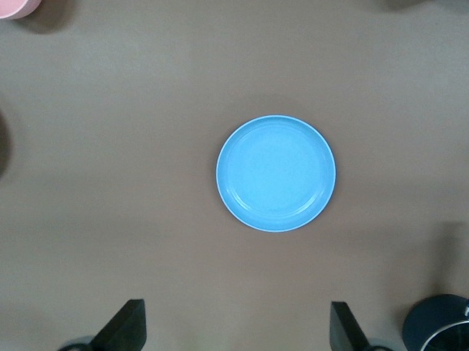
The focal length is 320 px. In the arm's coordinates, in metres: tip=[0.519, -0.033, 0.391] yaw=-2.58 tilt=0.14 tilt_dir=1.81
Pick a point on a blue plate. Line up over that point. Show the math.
Blue plate: at (274, 165)
Going straight down, the gripper lands at: (263, 174)
Offset right in the picture ≈ 0.020 m
Offset up in the picture ≈ 0.015 m
Picture right, in the arm's axes = (cos(yaw), sin(yaw)) = (cos(-2.58), sin(-2.58)) = (-0.846, -0.533)
Picture up, in the arm's axes = (-sin(yaw), cos(yaw)) = (0.533, -0.846)
Move = offset right * picture right + offset up * picture up = 0.020 * (-0.846, -0.533) + 0.015 * (0.533, -0.846) = (-0.009, -0.023) m
Target = tip + move = (0.519, -0.033) + (-0.009, -0.023) = (0.510, -0.056) m
Length of the move = sqrt((-0.009)^2 + (-0.023)^2) = 0.025 m
Lined up to begin with (within 0.02 m)? 0.025 >= 0.02, so no
